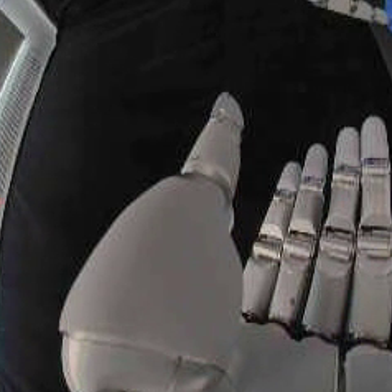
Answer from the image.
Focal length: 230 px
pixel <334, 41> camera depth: 63 centimeters.
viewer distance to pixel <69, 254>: 79 centimeters.
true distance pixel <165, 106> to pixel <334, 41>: 66 centimeters.
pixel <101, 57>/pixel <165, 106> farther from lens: Pixel <101, 57>.
